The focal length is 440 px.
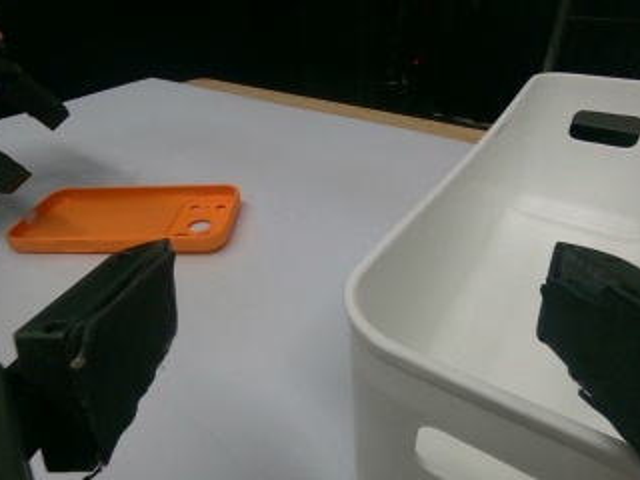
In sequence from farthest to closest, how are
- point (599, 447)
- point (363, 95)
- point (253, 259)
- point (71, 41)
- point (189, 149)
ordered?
point (363, 95), point (71, 41), point (189, 149), point (253, 259), point (599, 447)

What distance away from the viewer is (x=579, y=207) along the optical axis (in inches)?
12.09

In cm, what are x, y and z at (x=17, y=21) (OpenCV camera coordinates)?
(-71.9, -51.9, 101.0)

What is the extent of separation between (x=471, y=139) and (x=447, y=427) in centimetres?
44.9

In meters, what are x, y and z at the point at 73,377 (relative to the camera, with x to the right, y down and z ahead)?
(-0.034, 0.019, 0.060)

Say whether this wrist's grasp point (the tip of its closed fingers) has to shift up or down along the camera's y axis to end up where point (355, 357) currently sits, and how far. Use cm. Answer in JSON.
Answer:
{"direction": "down", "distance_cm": 2.4}

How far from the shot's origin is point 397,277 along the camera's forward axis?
14.0cm

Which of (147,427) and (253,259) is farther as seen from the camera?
(253,259)

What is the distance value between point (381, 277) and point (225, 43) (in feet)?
5.318

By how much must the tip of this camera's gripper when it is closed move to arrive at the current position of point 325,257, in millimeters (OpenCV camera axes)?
(-4, 5, 169)

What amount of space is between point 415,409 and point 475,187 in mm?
127

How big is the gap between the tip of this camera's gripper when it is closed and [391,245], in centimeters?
2.1

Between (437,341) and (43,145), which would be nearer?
(437,341)

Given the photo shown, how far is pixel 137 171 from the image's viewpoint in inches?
15.45

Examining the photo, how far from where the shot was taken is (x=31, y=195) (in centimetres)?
35.9

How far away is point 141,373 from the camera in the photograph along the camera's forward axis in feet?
0.256

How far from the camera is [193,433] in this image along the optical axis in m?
0.181

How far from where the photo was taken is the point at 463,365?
207 mm

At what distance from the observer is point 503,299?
0.796ft

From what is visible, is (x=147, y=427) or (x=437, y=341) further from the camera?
(x=437, y=341)

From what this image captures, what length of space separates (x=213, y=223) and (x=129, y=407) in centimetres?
24.7

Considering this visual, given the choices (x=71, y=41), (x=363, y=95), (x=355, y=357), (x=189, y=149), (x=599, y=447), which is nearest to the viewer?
(x=599, y=447)

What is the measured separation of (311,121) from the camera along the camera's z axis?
49.7 centimetres

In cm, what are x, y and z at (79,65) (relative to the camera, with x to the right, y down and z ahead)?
(-66.4, -48.2, 117.8)

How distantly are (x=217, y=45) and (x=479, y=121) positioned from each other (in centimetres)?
125.2

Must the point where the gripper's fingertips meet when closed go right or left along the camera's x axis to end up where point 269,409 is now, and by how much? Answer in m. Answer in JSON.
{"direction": "left", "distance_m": 0.029}

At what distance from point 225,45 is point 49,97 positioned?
1338 millimetres
